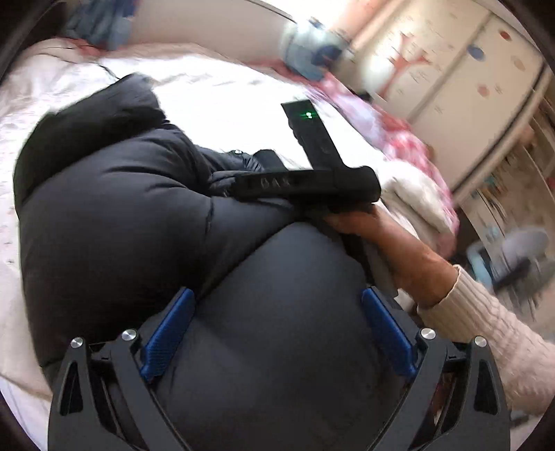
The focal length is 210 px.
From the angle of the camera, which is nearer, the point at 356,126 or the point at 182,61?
the point at 182,61

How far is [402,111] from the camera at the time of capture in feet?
3.949

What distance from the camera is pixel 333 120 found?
2.794 feet

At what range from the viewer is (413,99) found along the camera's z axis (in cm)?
110.4

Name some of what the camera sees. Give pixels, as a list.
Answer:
- cream sleeve (486, 322)
- large black puffer jacket (114, 207)

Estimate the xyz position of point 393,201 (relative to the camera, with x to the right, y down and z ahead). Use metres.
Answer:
(0.338, -0.100, 0.566)

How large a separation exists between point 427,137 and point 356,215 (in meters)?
1.538

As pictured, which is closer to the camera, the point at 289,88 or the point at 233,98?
the point at 233,98

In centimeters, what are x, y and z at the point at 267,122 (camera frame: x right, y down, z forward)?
(-3.1, -32.4, 55.8)

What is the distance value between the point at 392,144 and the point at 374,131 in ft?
0.357

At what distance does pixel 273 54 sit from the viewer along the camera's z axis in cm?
95.1

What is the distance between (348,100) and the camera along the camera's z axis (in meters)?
0.920

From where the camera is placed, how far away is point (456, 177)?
3.453 ft

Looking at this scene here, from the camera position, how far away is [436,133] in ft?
3.533

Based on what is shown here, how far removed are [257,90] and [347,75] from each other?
3.988ft

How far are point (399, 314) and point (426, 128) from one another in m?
1.642

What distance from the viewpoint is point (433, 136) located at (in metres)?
1.102

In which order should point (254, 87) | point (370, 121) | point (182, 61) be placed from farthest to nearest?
point (370, 121) > point (254, 87) > point (182, 61)
